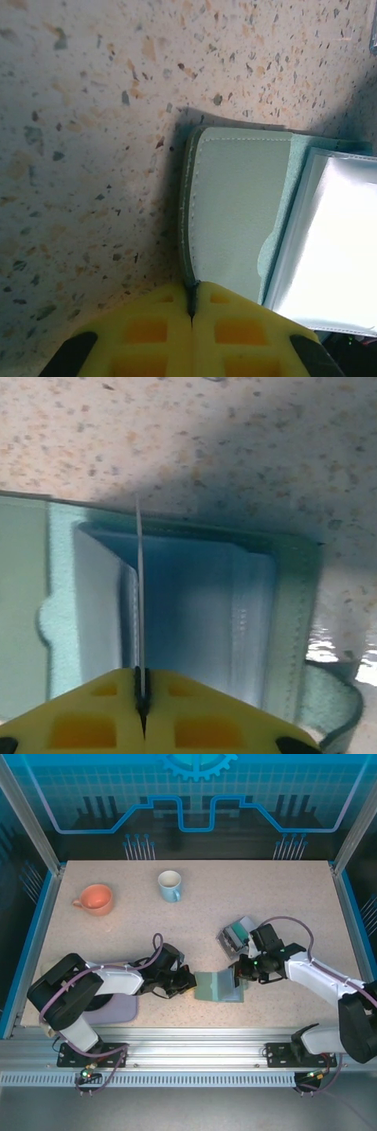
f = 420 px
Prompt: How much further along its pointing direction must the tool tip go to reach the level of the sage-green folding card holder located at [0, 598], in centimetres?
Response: 8.7 cm in the pointing direction.

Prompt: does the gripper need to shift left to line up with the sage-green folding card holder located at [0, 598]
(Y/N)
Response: Y.

